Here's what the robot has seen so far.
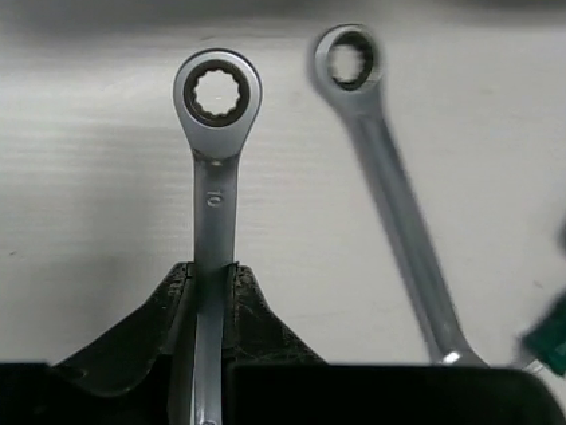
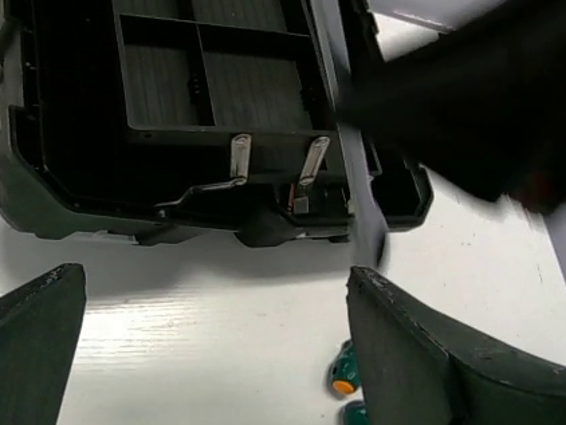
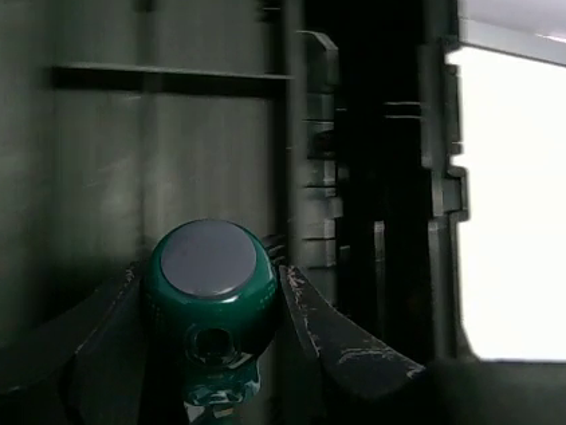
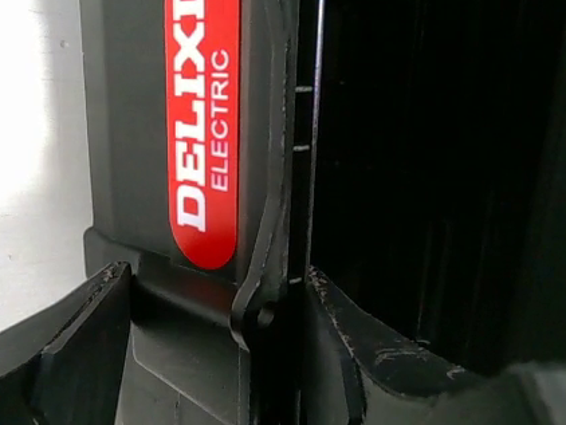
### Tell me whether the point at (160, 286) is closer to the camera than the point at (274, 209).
No.

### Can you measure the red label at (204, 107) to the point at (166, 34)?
2.4 cm.

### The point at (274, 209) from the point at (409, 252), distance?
15.9 cm.

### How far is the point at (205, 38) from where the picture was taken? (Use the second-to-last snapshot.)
21.8 cm.

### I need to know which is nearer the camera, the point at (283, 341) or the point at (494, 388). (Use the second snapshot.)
The point at (494, 388).

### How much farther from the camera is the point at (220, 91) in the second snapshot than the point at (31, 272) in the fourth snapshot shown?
13.1 cm.

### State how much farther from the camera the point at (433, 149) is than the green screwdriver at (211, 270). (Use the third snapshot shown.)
18.5 cm.

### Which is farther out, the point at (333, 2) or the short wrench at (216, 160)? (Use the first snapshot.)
The point at (333, 2).

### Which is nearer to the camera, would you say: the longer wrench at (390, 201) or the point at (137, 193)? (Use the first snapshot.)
The point at (137, 193).

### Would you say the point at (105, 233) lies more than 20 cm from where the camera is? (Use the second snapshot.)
Yes.

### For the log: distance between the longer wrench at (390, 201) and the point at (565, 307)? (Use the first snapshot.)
13.5 cm.

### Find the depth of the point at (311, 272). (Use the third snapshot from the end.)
61.0 cm.

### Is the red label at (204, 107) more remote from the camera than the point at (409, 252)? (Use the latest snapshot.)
No.

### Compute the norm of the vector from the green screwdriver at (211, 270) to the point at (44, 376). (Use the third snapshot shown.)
5.7 cm.

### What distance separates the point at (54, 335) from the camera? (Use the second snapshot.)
12.2 cm.

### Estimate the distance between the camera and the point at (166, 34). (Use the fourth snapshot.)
13.4 cm.

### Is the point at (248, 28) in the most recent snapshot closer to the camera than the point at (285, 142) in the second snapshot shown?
Yes.

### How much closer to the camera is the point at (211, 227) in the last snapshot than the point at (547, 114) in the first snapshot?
16.2 cm.

